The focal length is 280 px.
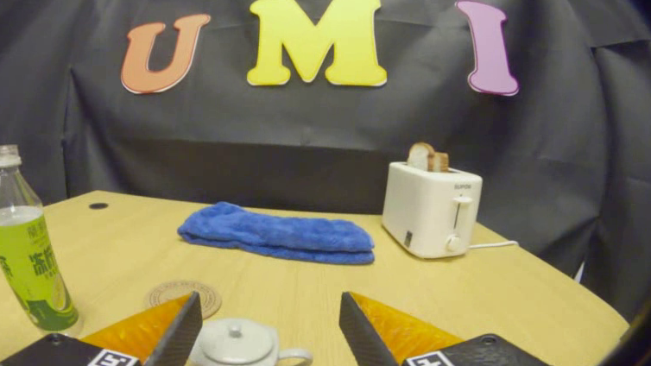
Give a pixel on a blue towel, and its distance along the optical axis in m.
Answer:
(275,235), 0.452 m

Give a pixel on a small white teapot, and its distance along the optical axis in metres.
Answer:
[243, 354], 0.138 metres

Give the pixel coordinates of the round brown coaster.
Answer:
(165, 296)

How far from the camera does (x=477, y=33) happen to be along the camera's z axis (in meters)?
0.53

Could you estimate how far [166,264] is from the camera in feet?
1.13

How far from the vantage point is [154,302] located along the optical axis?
0.807ft

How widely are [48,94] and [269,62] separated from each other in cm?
78.7

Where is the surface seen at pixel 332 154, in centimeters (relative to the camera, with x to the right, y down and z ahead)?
(1.9, -7.8, 66.3)

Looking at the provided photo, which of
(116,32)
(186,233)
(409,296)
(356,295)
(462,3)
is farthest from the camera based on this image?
(116,32)

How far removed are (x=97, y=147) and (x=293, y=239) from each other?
77.3cm

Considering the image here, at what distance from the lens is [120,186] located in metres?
0.70

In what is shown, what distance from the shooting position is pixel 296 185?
2.243 ft

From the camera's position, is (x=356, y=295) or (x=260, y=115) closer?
(x=356, y=295)

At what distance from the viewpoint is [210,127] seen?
0.66m

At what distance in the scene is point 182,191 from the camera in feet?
2.26

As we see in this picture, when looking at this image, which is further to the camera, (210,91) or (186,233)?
(210,91)

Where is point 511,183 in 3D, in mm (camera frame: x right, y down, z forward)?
(518, 6, 632)

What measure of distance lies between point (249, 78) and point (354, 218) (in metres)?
0.49

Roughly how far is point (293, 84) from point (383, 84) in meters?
0.23

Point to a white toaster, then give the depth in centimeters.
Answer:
(432, 207), 44.0 centimeters

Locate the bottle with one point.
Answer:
(24,252)

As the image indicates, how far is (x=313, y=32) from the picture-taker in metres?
0.62
